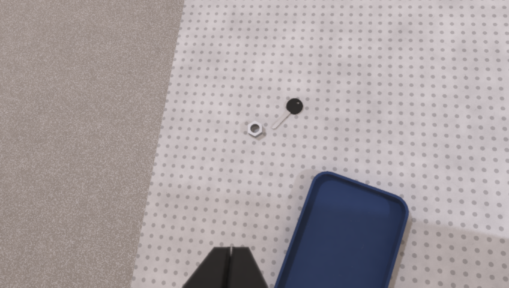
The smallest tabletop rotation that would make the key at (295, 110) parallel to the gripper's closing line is 36 deg.
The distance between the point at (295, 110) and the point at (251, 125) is 0.065 metres.
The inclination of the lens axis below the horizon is 73 deg.
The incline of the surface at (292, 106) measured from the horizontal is 0 deg.
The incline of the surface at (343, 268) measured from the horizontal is 0 deg.
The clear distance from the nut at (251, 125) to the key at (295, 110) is 0.013 metres.
